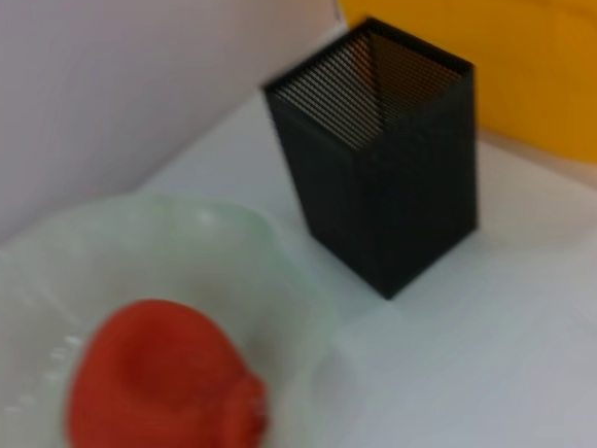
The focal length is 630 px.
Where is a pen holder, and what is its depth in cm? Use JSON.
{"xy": [383, 191], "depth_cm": 28.0}
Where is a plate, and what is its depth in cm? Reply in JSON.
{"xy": [230, 252], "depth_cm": 33.3}
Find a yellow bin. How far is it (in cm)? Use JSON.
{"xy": [506, 37], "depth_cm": 33.1}
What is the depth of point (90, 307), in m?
0.350
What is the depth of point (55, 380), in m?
0.340
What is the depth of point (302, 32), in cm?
49.1
